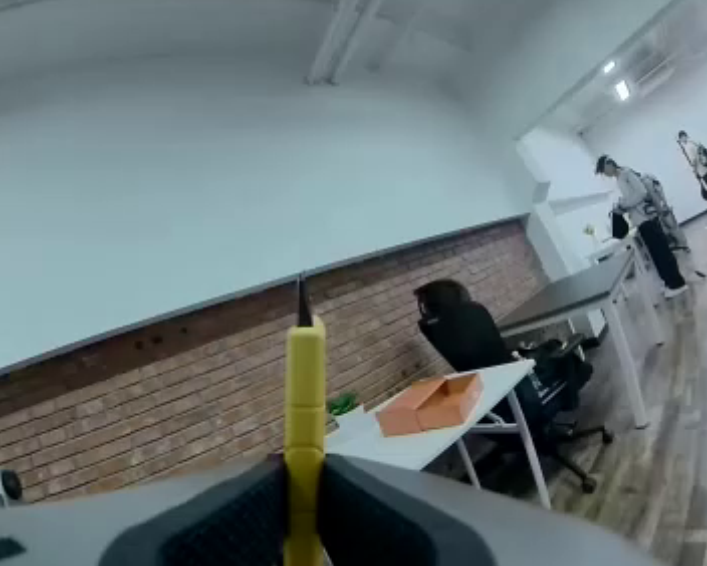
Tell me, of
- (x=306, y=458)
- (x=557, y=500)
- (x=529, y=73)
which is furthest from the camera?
(x=529, y=73)

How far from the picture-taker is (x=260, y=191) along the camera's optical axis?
145.9 cm

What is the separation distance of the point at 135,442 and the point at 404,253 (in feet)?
5.769

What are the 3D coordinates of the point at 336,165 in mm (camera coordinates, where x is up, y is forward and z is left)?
(711, 1793, 91)

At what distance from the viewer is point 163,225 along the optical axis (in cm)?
115.3

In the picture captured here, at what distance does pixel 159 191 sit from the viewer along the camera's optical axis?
47.30 inches

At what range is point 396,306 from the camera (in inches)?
68.90

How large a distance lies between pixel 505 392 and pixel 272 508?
91.9 centimetres

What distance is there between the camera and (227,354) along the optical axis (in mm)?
1201

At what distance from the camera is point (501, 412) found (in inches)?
44.42

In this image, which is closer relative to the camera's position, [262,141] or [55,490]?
[55,490]

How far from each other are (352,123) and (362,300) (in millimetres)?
1289

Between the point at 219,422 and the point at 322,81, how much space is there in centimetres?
239.7

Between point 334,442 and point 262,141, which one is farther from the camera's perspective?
point 262,141

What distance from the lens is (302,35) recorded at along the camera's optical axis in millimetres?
2009

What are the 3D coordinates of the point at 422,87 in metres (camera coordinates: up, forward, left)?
(2.013, 2.909, -0.757)

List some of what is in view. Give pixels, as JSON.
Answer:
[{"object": "open orange box", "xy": [442, 398]}]

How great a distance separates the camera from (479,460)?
5.322 feet
